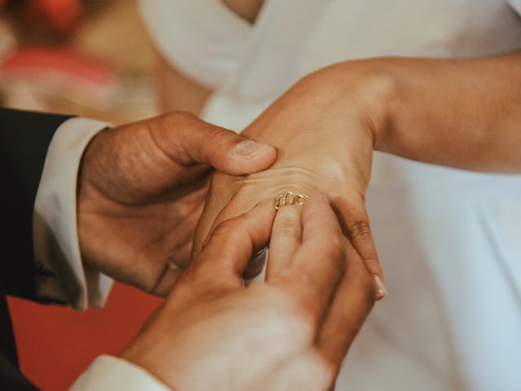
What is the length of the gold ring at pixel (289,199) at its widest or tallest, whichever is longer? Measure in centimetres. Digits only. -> 1.5
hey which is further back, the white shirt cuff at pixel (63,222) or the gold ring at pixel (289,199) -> white shirt cuff
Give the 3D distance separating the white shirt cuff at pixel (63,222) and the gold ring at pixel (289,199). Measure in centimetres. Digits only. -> 16.3
